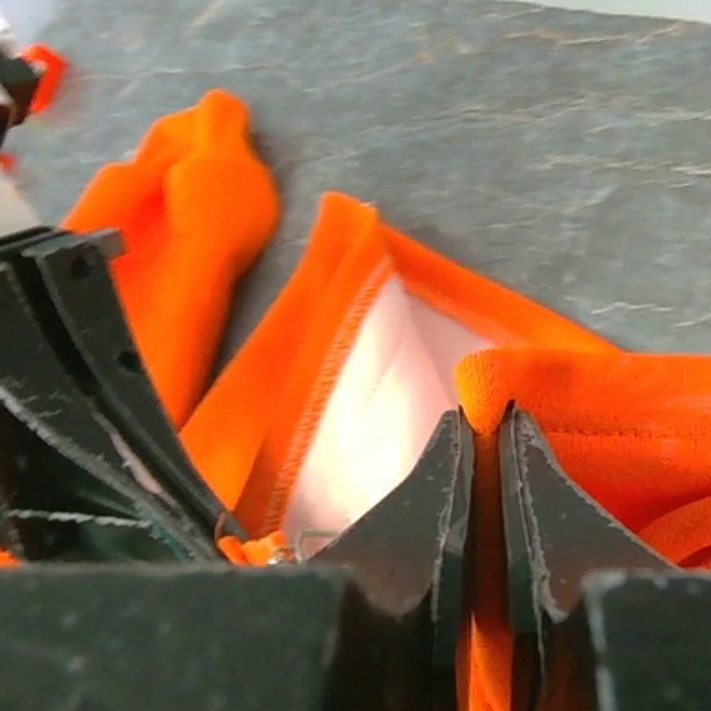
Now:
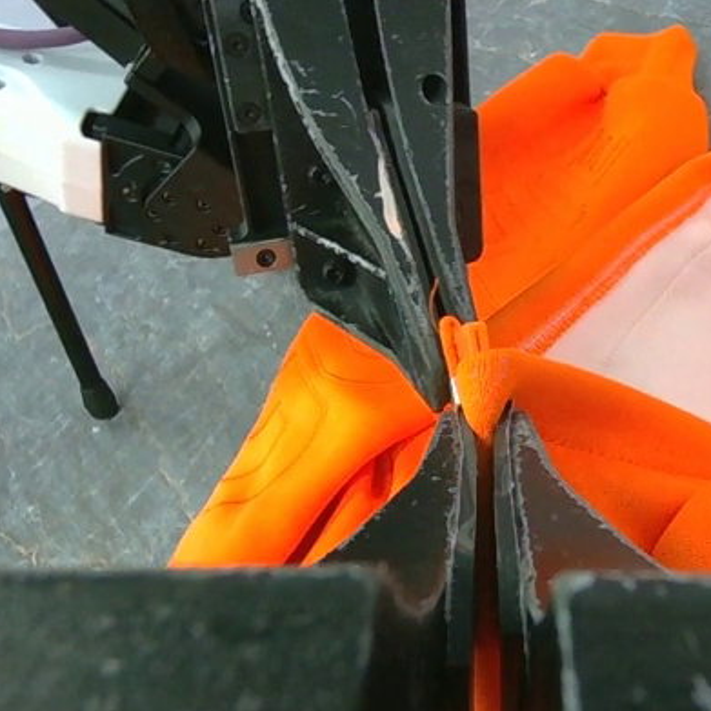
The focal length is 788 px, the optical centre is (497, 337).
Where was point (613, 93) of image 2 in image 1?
[169, 186]
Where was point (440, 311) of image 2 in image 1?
moved
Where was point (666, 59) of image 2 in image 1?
[212, 128]
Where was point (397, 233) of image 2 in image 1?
moved
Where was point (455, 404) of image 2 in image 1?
moved
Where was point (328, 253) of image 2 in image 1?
moved
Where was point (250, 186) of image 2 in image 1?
moved
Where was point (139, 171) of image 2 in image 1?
moved
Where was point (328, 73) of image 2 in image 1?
moved
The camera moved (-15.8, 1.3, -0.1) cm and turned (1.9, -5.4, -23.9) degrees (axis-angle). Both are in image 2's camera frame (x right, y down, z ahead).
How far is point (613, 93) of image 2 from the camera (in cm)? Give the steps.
In image 1: (169, 186)
Lens distortion: small
Corrected for the turn = (169, 186) rotated by (-1.9, 5.4, 23.9) degrees = (333, 116)
Parallax in x = 333 - 613 = -280 px
Pixels from centre = 333 - 497 = -164 px
Depth = (focal length * move right - pixels from centre * move ahead) / parallax = (788 * (-15.8) - (-164) * (-0.1)) / (-280) = (-12450.4 - 16.4) / (-280) = -12466.8 / (-280) = 44.5 cm
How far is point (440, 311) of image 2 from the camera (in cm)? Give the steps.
In image 1: it moved, so can't triangulate
Estimated depth: about 18.5 cm
